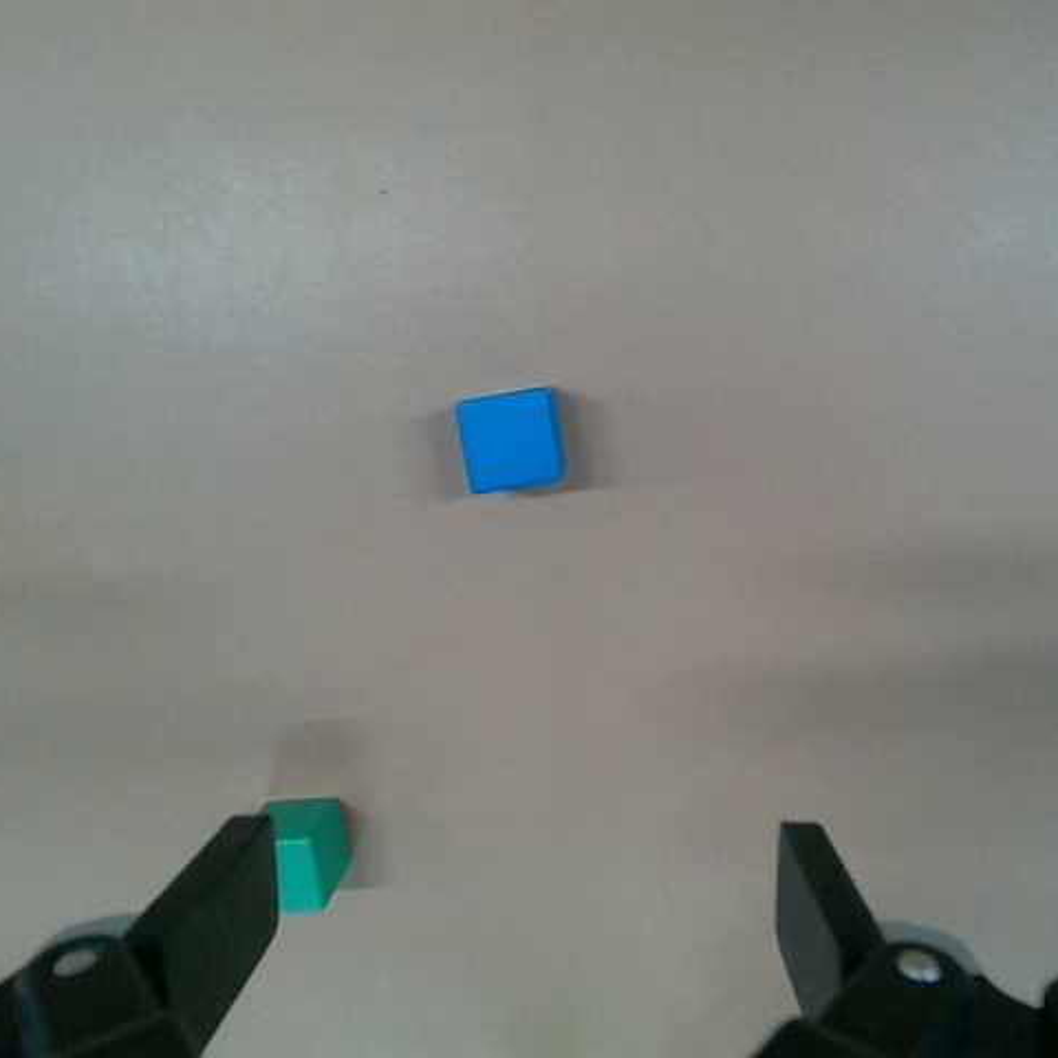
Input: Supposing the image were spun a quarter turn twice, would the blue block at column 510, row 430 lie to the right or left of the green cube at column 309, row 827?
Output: left
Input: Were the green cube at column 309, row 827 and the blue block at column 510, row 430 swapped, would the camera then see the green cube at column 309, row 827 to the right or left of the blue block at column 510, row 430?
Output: right
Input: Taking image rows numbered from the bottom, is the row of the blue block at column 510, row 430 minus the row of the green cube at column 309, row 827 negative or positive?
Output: positive
